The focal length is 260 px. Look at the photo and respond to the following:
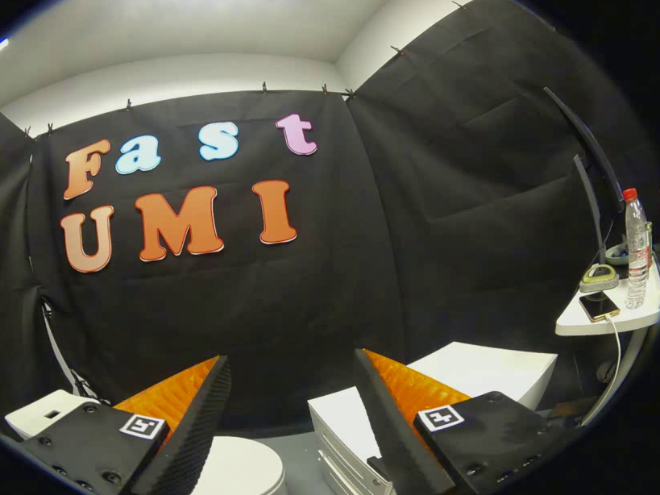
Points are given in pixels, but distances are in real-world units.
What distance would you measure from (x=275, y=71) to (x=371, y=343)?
2.437 metres

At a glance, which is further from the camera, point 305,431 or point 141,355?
point 305,431

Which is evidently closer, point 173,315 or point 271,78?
point 173,315

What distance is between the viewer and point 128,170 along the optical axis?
0.980 metres

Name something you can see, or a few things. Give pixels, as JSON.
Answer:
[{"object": "monitor", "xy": [598, 153]}, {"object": "white toilet", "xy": [238, 479]}, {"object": "white side table", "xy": [581, 326]}, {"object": "white tank-like box", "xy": [43, 411]}, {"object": "water bottle", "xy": [637, 249]}]

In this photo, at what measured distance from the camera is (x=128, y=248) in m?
0.958

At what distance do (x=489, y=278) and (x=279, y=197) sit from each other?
1049 mm

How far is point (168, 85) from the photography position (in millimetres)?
1332

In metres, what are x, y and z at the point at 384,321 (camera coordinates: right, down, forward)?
(0.298, 0.440, 1.326)

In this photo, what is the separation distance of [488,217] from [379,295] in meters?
0.697

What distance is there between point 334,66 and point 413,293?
2.412 m

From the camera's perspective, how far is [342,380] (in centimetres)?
124.1

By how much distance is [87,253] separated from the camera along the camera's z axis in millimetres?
878

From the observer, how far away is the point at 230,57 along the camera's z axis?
5.246 ft

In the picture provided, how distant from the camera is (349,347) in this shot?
1.262 meters

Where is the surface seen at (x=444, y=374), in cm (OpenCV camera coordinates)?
(33.5, 39.6, 60.9)

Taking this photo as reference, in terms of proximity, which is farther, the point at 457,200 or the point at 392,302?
the point at 392,302

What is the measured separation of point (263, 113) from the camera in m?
1.291
